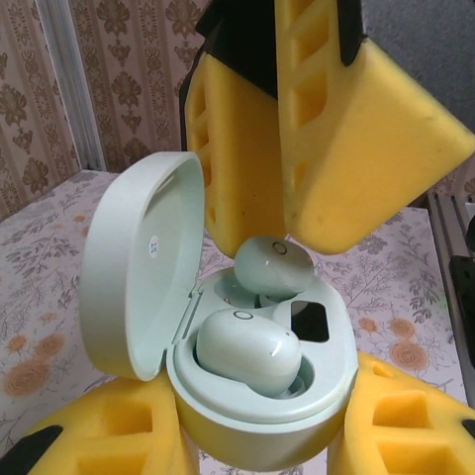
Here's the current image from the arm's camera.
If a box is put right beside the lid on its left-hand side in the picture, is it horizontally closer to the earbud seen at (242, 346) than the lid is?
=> no
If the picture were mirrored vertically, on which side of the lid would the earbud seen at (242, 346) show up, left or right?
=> right
